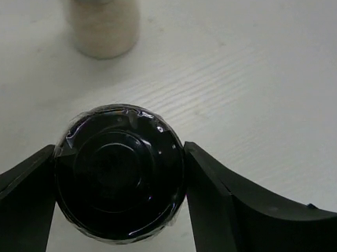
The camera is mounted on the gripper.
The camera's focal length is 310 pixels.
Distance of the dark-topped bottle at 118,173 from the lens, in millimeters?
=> 119 mm.
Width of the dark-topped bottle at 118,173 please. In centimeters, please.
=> 5.2 cm.
